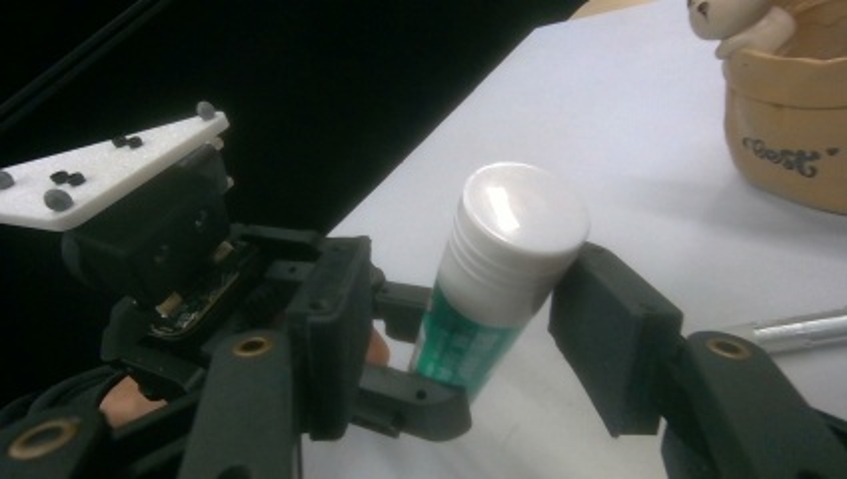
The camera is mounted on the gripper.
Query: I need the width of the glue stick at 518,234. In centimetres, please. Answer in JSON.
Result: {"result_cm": 2.2}
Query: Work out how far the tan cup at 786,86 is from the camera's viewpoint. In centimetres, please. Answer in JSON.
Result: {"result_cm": 15.5}
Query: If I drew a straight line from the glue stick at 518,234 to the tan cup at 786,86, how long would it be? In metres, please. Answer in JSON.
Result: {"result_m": 0.146}
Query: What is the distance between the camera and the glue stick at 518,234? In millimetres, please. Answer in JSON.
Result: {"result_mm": 79}
